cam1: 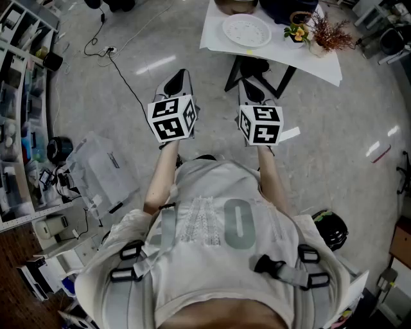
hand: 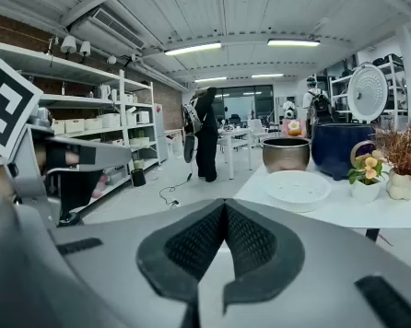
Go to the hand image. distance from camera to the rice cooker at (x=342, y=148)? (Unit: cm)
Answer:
about 35 centimetres
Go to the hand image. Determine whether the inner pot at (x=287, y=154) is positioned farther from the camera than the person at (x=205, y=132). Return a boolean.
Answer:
false
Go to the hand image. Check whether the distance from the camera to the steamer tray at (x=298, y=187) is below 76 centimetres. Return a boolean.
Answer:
true
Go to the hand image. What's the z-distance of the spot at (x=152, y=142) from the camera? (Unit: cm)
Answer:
about 312 centimetres
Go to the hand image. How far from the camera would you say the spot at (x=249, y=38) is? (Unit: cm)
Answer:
about 208 centimetres
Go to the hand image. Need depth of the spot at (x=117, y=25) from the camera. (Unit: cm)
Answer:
about 136 centimetres
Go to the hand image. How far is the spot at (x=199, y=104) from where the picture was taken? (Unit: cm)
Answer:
about 193 centimetres
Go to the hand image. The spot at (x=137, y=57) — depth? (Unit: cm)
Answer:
about 244 centimetres
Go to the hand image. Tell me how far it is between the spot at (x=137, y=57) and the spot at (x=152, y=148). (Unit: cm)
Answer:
about 215 centimetres
